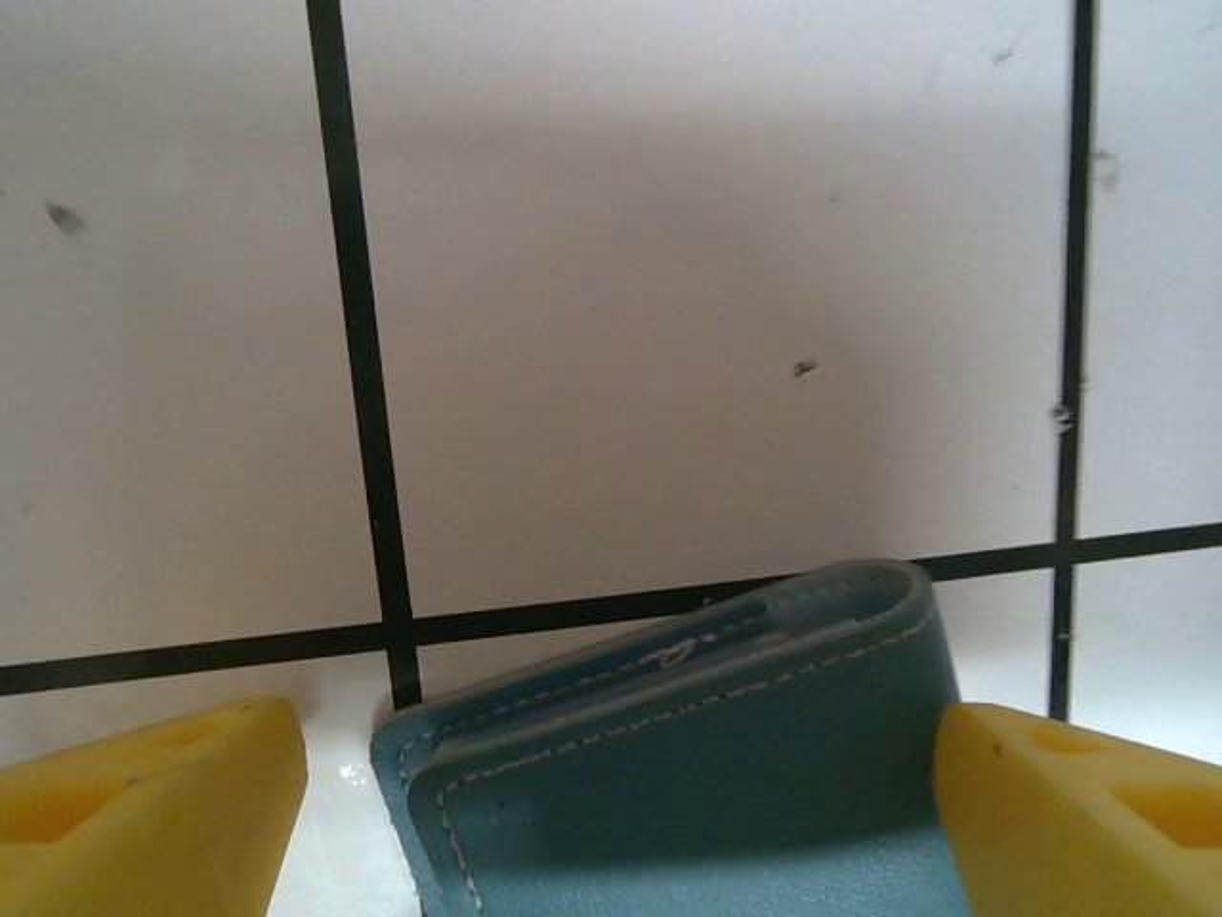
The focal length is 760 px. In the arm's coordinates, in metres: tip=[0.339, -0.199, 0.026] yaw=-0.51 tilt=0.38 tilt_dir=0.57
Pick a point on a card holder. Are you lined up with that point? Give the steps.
Card holder: pixel (707, 767)
Going straight down, the gripper lands at: (618, 738)
Gap right in the picture ≈ 0.009 m
Gap up in the picture ≈ 0.000 m
Picture right, in the arm's axes = (cos(yaw), sin(yaw)) = (cos(-0.51), sin(-0.51)) = (0.873, -0.488)
Picture up, in the arm's axes = (-sin(yaw), cos(yaw)) = (0.488, 0.873)
Move = gap right × picture right + gap up × picture up = 0.009 × (0.873, -0.488) + 0.000 × (0.488, 0.873) = (0.008, -0.004) m
Target = tip + move = (0.339, -0.199) + (0.008, -0.004) = (0.347, -0.203) m
Distance to move = √(0.008² + (-0.004)²) = 0.009 m
Lined up (within 0.02 m)? 0.009 < 0.02, so yes
